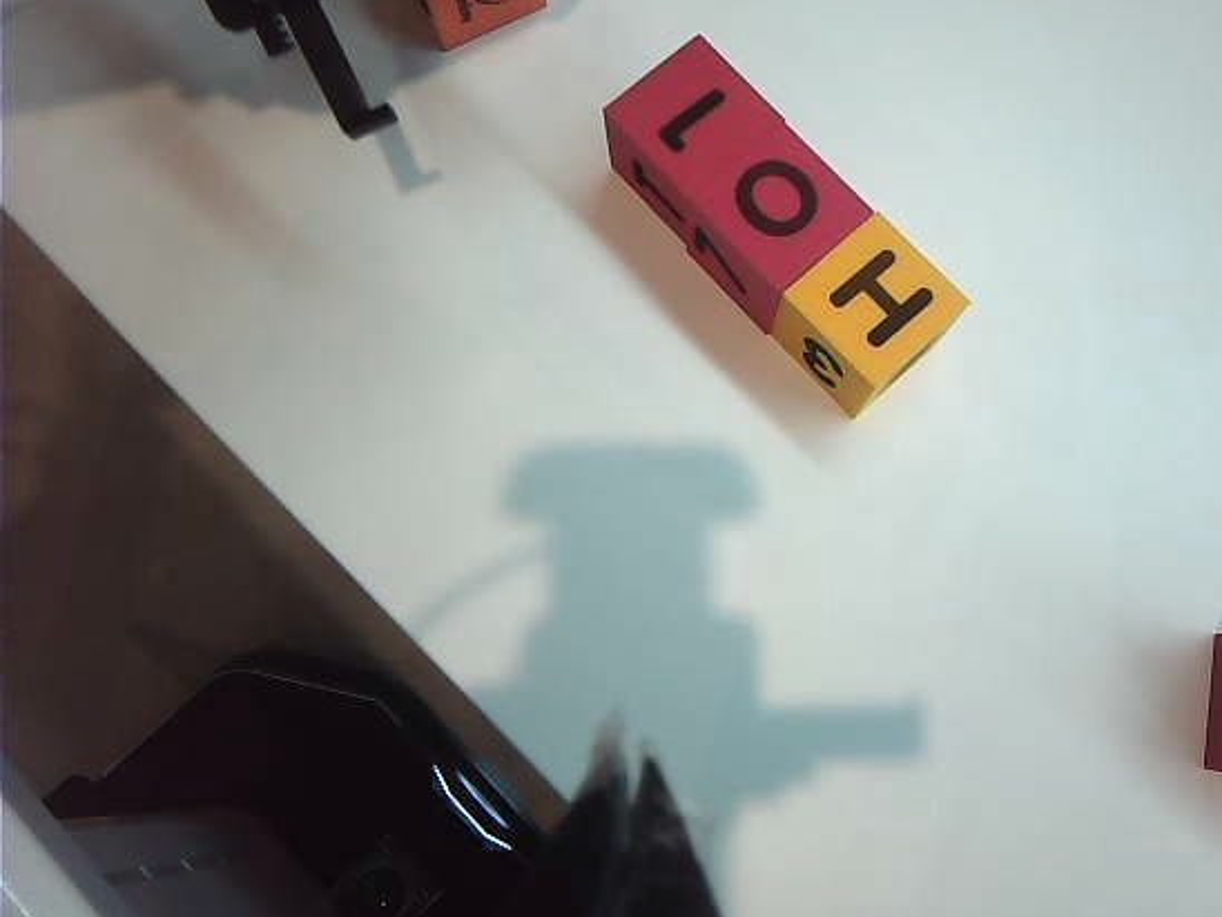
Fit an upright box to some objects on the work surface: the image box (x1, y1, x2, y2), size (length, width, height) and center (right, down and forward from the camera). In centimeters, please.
- yellow letter block: [774, 214, 970, 415], [5.0, 4.8, 6.7], [9.3, -4.7, 37.5] cm
- red letter block: [604, 38, 870, 332], [9.4, 5.0, 6.7], [4.6, -9.9, 38.8] cm

